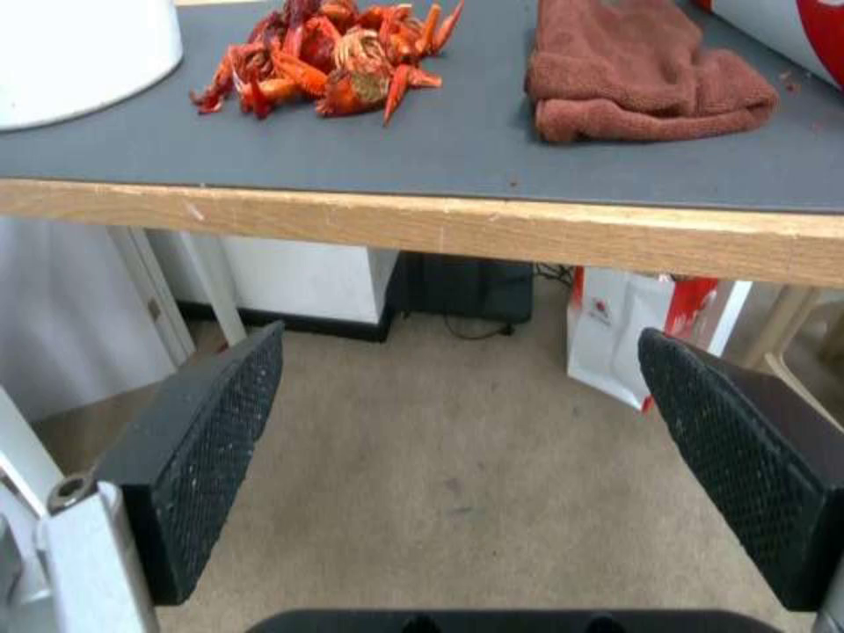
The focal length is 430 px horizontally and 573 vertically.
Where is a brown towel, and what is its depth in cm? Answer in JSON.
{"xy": [622, 69], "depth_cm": 26.0}
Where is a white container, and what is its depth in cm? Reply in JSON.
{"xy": [75, 55], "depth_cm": 32.4}
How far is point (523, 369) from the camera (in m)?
1.038
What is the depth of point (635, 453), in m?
0.883
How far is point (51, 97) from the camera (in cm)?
32.6
